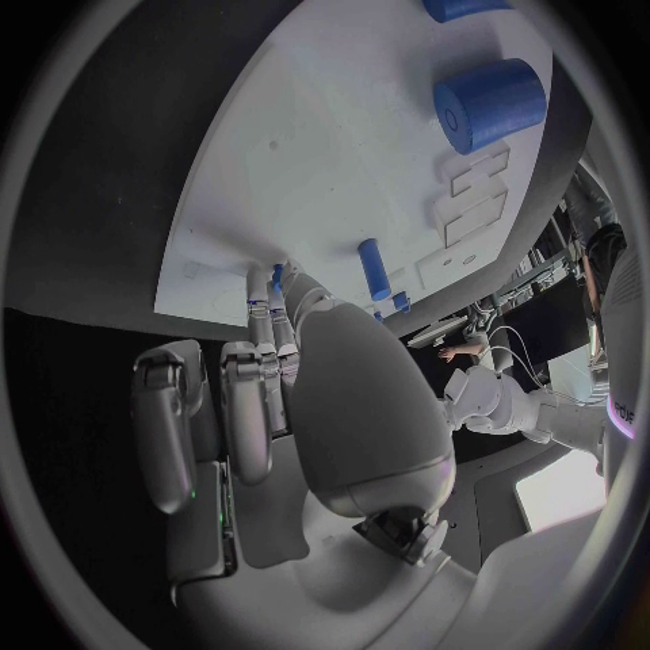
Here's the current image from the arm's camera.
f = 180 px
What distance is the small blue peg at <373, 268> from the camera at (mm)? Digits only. 129
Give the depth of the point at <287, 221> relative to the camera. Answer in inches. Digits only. 4.0
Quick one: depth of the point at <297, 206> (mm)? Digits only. 95
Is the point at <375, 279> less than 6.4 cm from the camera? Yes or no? no
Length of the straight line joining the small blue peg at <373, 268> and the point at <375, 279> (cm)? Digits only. 0.7
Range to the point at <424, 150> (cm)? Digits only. 8.5
